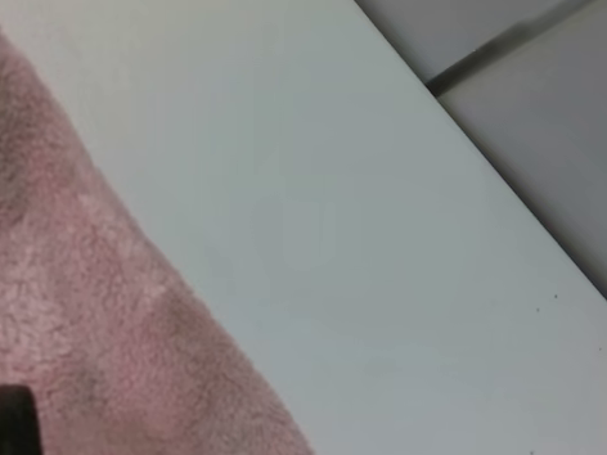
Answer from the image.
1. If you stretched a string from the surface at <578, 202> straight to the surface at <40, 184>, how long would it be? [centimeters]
17.2 cm
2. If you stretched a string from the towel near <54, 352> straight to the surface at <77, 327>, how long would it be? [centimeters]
0.8 cm
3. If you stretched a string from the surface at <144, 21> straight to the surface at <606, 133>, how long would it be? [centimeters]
14.0 cm
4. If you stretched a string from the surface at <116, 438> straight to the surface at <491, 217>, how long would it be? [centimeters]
15.3 cm
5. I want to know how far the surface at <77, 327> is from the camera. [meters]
0.191 m
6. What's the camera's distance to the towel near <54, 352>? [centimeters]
18.7 cm
